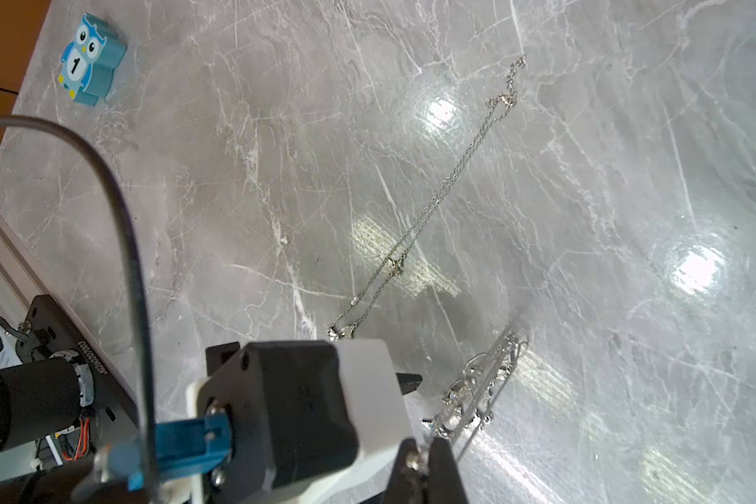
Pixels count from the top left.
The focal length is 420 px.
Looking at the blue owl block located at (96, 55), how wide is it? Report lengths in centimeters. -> I'd estimate 5.6 centimeters.
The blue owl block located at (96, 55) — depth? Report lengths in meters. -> It's 0.390 meters away.
